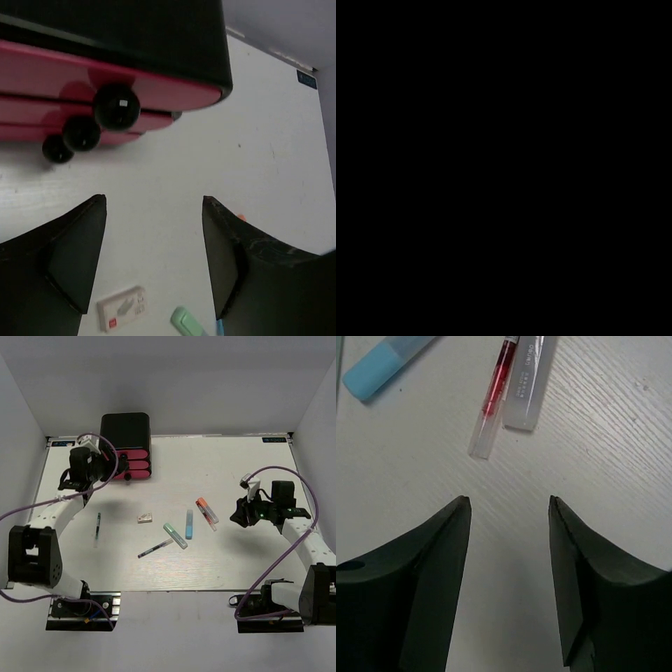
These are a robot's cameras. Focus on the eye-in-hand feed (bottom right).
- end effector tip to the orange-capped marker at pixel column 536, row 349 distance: 13 centimetres
